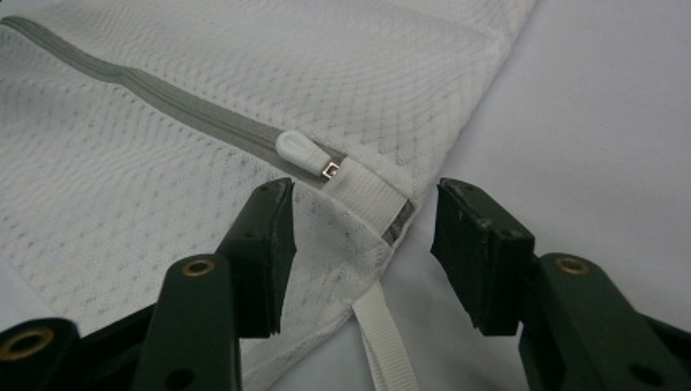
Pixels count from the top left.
[INFO] depth of the white strap located at (x=382, y=339): 10.1 cm
[INFO] closest to lens, point (x=561, y=271) or point (x=75, y=245): Point (x=561, y=271)
[INFO] point (x=468, y=67) depth (from camera): 15.6 cm
[INFO] point (x=75, y=245) ↔ the white strap located at (x=382, y=339) distance: 10.9 cm
[INFO] true distance point (x=468, y=67) to point (x=178, y=162): 12.9 cm
[INFO] range to point (x=69, y=108): 17.6 cm
[INFO] point (x=178, y=162) depth value: 13.9 cm
